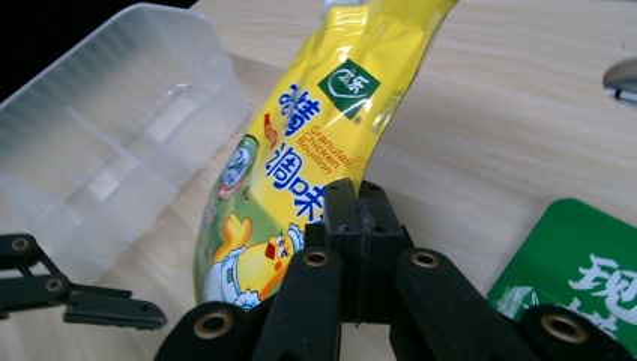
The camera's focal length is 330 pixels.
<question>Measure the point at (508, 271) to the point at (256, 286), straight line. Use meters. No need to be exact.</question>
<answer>It's about 0.13 m.</answer>
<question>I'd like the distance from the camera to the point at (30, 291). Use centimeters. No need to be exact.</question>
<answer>I'd estimate 13 cm.</answer>
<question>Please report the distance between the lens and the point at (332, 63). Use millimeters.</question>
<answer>It's 148 mm away.</answer>
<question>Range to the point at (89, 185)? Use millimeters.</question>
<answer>It's about 333 mm away.</answer>
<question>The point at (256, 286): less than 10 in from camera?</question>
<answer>Yes</answer>
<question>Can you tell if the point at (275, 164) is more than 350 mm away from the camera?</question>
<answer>No</answer>
